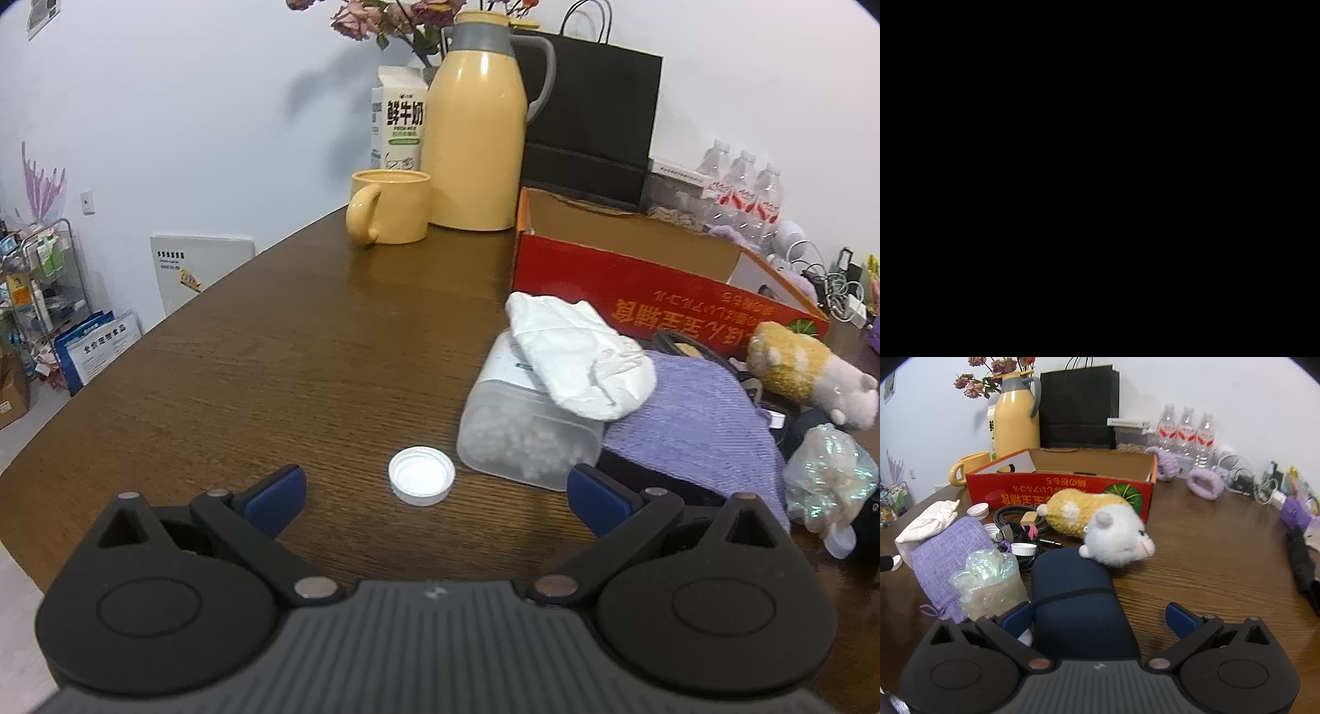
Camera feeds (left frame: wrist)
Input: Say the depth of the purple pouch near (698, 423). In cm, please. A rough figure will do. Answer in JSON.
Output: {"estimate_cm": 17}
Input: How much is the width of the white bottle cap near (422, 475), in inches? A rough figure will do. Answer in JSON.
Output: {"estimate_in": 1}
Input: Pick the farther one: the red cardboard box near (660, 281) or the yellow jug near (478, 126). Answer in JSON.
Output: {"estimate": "yellow jug"}
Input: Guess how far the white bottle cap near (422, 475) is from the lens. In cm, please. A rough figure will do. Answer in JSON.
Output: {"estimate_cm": 18}
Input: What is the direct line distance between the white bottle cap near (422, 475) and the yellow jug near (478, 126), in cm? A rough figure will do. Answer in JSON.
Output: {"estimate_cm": 43}
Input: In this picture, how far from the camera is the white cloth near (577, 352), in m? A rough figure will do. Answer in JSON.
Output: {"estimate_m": 0.19}
